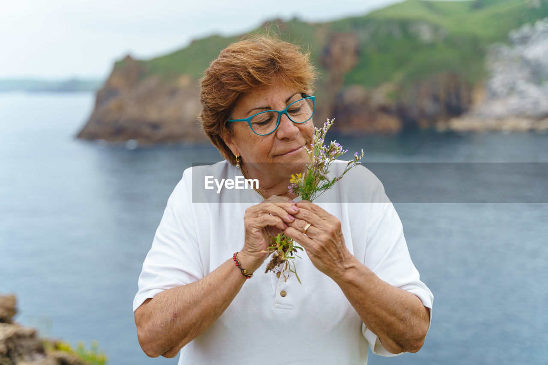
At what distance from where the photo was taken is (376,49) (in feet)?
260

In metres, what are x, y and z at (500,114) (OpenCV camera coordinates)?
(31.23, -9.32, 66.75)

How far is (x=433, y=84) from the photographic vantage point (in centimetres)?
7050

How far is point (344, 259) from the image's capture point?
1.76 metres

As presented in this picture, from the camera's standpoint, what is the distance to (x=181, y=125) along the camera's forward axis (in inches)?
2566

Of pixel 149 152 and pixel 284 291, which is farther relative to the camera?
pixel 149 152

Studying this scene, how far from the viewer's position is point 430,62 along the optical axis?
73875 mm

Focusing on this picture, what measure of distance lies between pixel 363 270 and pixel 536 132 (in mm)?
69372

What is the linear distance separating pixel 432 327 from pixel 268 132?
21102mm

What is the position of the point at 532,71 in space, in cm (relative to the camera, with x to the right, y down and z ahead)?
(3849, -1652, 7219)

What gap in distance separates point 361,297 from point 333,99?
2760 inches

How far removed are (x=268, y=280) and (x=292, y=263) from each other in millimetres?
123

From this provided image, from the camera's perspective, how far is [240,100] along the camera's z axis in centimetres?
211

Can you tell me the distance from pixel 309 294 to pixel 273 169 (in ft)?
1.82

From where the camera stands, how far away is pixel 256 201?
2.22 m

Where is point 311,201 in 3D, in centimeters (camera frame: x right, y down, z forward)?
(16, 8, 204)

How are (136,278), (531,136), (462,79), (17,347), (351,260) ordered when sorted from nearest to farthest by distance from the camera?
(351,260) < (17,347) < (136,278) < (531,136) < (462,79)

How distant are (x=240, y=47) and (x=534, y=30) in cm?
8680

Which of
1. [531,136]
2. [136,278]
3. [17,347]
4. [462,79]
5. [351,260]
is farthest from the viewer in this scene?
[462,79]

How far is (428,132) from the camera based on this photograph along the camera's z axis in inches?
2586

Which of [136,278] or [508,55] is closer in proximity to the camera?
[136,278]

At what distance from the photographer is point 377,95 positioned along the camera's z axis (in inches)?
2753

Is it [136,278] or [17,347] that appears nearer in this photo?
[17,347]
